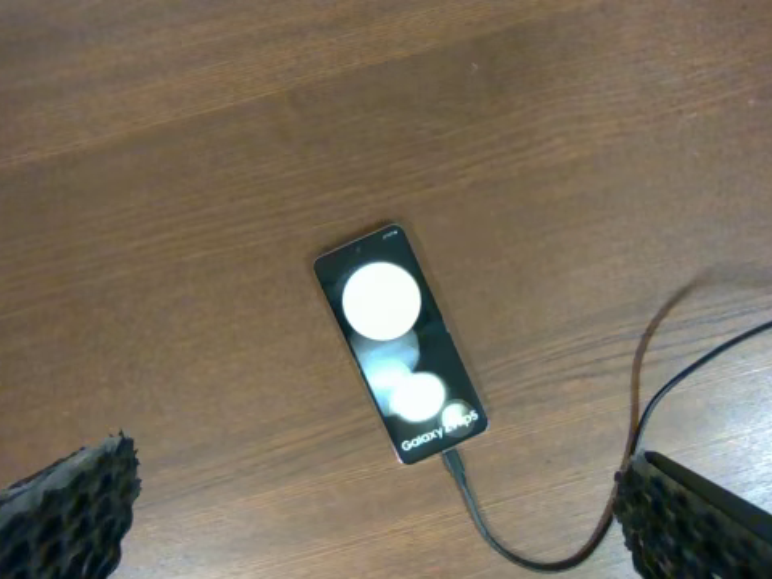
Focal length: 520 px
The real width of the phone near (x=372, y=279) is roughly 7 centimeters.
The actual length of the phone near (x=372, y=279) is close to 17 centimeters.
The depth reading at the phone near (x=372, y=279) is 38 centimeters.
